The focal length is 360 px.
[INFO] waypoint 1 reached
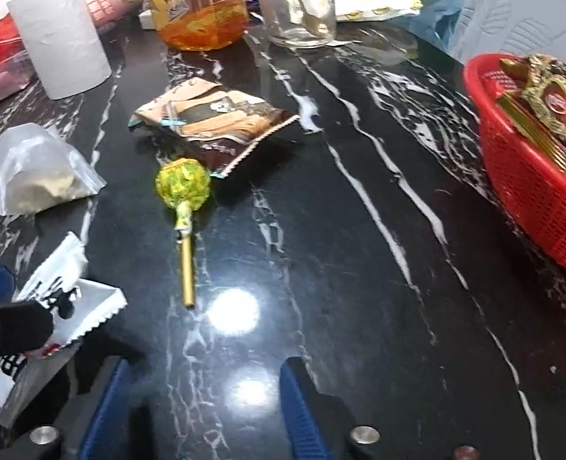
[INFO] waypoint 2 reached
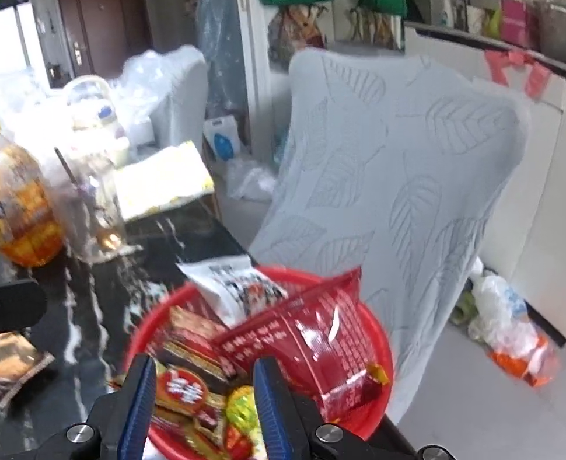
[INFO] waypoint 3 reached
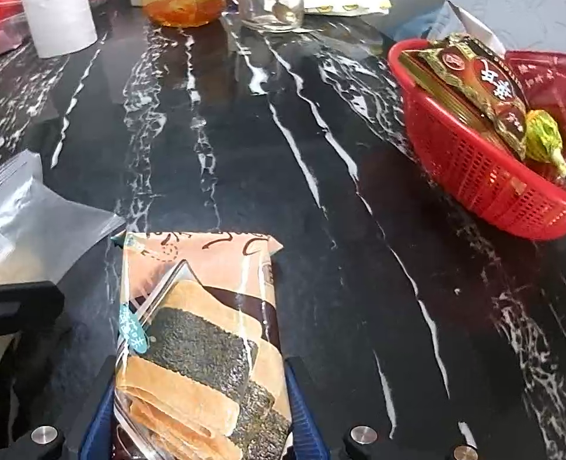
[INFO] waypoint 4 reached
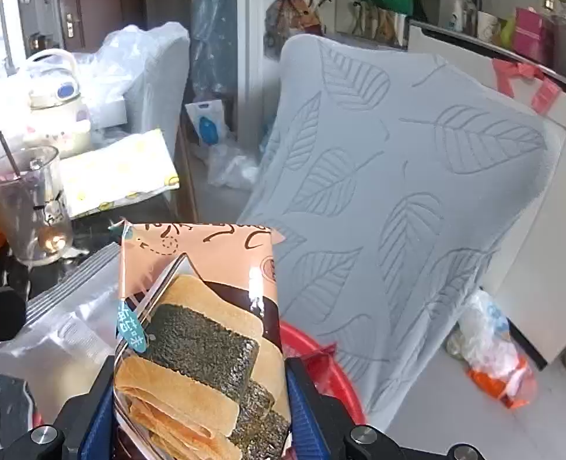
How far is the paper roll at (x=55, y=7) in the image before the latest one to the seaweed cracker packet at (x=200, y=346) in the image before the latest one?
38.8 centimetres
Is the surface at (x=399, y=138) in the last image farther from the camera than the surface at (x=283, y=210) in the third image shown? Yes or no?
yes
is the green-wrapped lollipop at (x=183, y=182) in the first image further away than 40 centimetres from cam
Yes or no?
no
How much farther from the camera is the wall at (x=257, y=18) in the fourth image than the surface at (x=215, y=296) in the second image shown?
146.0 centimetres
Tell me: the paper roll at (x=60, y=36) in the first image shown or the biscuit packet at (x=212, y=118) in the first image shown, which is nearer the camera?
the biscuit packet
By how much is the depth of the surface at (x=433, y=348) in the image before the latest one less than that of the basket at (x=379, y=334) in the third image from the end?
9.8 centimetres
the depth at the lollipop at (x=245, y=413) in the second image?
16.9 centimetres
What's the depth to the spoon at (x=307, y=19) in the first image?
30.3 centimetres
